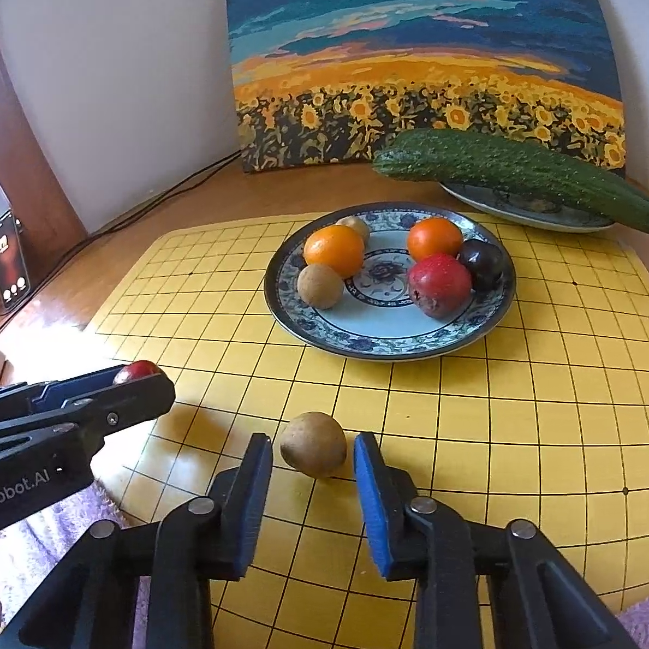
Is the apple closest to the left or right edge of the photo? left
With y pointing up, when moving the mouse from the apple to the sunflower painting, is the vertical offset positive or negative? positive
If this photo were flipped top-to-bottom, which side of the sunflower painting would the small brown fruit at [313, 444] be on: left or right? left
If the camera swivels sideways, in which direction, right or left, does the sunflower painting get centred before it is lost? right
For the apple to be deleted by the crop, which half of the frame should be trimmed off, right or left? left
Does a band rising from the image's bottom edge touch the apple before it touches the sunflower painting? yes
